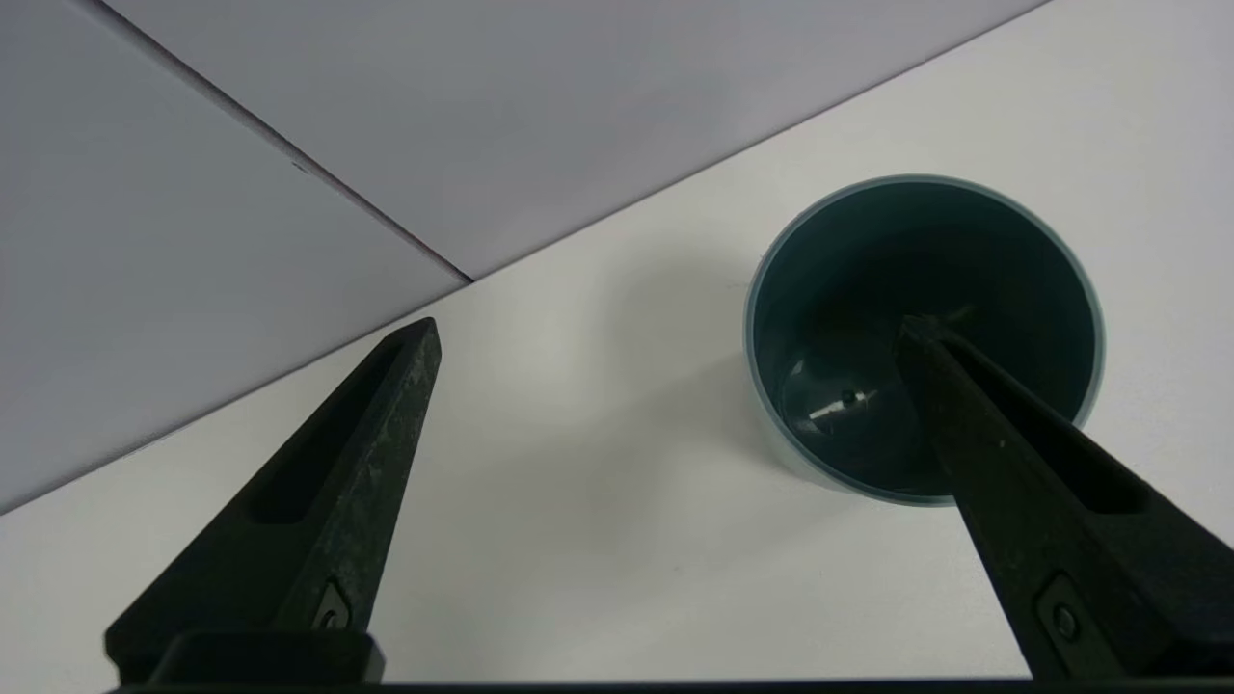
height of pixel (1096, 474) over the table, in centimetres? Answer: 15.2cm
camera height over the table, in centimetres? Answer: 24.8cm
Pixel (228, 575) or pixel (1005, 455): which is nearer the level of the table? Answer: pixel (1005, 455)
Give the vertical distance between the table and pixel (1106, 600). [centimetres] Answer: 16.3cm
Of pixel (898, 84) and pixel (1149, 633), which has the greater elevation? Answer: pixel (1149, 633)
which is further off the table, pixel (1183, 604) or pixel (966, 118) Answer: pixel (1183, 604)
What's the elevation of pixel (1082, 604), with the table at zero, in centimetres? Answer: 15.9cm
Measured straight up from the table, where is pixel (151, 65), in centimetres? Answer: 15.8cm
